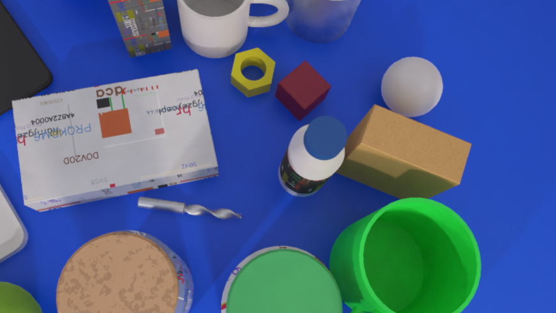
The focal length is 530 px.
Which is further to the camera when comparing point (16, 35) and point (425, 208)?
point (16, 35)

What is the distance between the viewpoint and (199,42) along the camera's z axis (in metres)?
0.49

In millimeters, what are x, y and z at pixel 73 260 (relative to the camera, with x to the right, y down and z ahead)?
(-127, 64, 326)

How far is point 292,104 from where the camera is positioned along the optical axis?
0.49 metres

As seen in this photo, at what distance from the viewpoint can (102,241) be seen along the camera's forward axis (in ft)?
1.08

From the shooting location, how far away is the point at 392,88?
0.48 meters

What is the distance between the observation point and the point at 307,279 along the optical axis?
37.7cm

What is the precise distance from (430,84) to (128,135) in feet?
0.89

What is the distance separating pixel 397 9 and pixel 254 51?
16.5 cm

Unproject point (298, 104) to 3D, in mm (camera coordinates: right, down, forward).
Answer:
(19, -47, 481)

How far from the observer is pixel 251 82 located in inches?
19.51

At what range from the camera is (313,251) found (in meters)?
0.48

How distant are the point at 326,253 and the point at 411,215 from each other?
89mm

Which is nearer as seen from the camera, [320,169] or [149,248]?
[149,248]

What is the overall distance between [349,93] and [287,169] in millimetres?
128

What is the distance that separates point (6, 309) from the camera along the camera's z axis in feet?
1.26

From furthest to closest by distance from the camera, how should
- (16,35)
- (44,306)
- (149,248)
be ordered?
(16,35) → (44,306) → (149,248)
